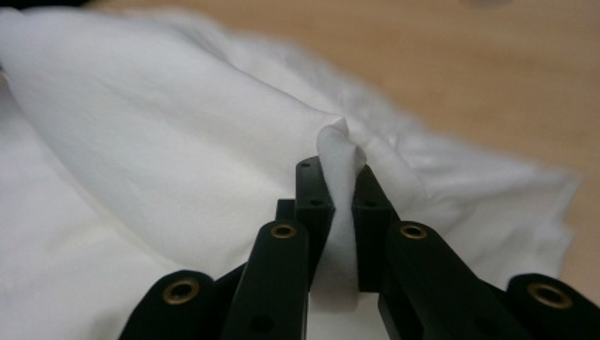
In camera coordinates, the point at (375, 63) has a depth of 29.1cm.
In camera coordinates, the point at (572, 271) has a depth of 15.0cm.
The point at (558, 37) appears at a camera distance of 26.1cm.
